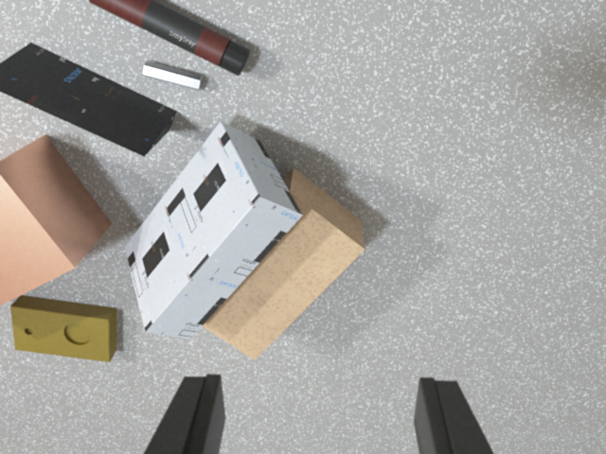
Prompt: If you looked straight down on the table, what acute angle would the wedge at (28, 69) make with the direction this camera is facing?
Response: ~68°

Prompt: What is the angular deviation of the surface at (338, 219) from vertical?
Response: ~0°

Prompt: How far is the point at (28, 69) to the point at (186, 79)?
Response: ~8.6 centimetres

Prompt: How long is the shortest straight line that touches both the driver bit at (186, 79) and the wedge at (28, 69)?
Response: ~1.3 centimetres

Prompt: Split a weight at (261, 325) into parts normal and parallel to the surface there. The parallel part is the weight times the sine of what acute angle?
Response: ~0°

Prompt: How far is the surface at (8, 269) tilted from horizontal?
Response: ~0°

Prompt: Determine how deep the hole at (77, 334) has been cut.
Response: ~0.3 centimetres

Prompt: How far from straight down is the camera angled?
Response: ~25°

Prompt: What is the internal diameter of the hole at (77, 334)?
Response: ~2.0 centimetres

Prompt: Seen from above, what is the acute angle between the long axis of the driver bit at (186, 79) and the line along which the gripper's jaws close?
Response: ~15°

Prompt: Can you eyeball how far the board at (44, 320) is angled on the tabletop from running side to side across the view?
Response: ~8°

